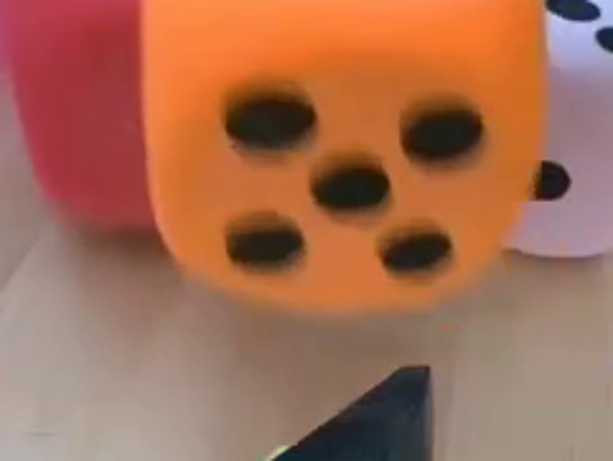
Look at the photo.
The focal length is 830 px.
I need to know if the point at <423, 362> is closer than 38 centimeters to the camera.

Yes

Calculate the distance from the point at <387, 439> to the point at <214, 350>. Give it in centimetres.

18.7 centimeters

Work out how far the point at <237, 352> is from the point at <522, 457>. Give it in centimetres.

9.3 centimeters

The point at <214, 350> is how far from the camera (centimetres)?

26.3 centimeters

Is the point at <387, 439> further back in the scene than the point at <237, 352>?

No

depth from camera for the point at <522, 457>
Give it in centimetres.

23.7 centimeters

